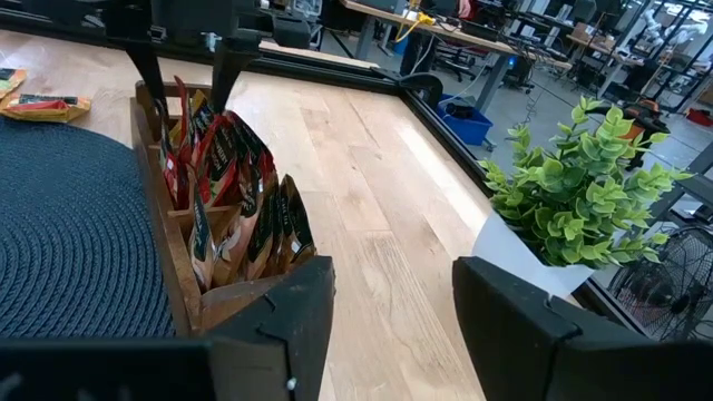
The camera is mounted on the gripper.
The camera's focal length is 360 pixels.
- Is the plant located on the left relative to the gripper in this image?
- no
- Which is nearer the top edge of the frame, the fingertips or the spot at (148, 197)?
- the spot at (148, 197)
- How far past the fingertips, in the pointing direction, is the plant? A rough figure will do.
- approx. 125 mm
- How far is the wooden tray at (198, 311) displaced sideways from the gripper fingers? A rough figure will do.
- 84 mm left
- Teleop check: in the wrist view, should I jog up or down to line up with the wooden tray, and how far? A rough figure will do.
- 48 mm down
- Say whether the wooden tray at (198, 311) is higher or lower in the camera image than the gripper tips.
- lower
